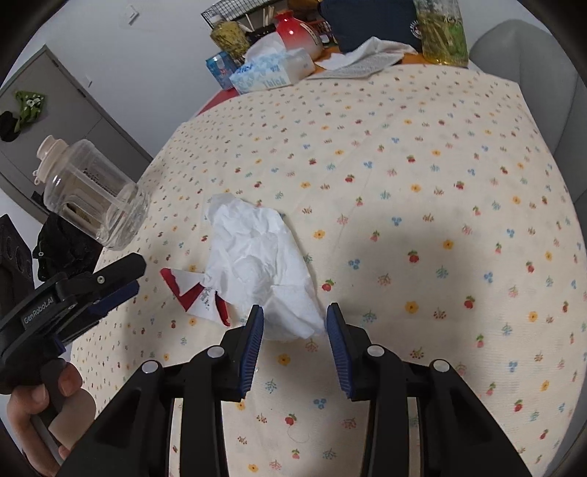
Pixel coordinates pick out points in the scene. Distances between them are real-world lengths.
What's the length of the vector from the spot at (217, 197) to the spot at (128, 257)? about 0.090 metres
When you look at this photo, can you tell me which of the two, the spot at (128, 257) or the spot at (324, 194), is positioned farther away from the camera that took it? the spot at (324, 194)
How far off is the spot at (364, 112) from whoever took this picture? about 0.205 metres
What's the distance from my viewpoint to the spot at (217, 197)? about 0.183 metres
